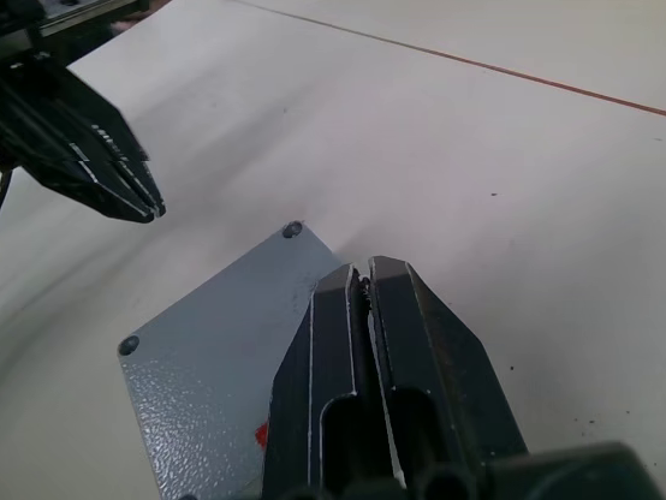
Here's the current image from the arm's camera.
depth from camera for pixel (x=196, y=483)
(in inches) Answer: about 4.2 in
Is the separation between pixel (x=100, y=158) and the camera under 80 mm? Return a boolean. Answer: false
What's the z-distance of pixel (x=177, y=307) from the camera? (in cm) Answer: about 13.9 cm
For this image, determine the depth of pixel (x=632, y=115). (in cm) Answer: about 23.0 cm
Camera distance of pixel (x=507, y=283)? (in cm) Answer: about 18.0 cm
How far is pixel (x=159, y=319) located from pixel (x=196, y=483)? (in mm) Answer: about 49 mm
